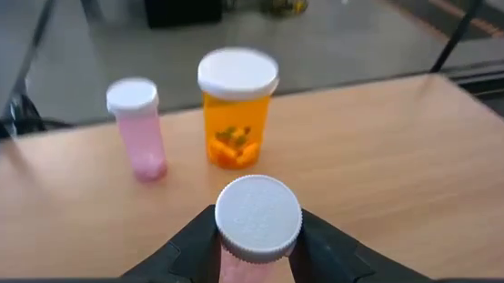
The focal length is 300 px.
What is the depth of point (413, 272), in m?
0.060
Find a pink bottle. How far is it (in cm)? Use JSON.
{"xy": [136, 127], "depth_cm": 16.0}
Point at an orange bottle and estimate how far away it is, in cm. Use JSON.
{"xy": [236, 109], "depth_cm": 16.2}
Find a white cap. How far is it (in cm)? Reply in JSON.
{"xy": [257, 215], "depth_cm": 8.7}
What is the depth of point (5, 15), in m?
2.454
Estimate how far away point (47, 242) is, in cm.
16.6
